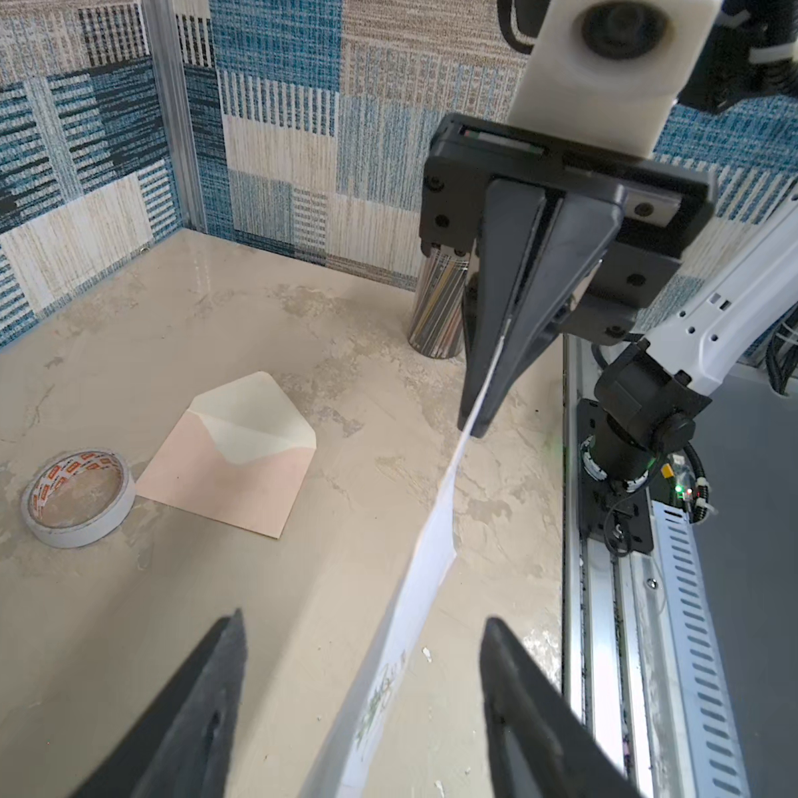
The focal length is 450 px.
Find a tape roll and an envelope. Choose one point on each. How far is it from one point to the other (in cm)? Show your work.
Tape roll: at (103, 503), depth ≈ 44.4 cm
Envelope: at (227, 469), depth ≈ 48.2 cm
Difference in the image plane ≈ 11.5 cm
Depth difference = 48.2 - 44.4 = 3.8 cm
Distance = sqrt(difference in the image plane^2 + depth difference^2) = sqrt(11.5^2 + 3.8^2) = 12.1 cm
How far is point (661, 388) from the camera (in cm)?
41.3
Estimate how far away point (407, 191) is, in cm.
72.8
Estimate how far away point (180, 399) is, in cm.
54.8
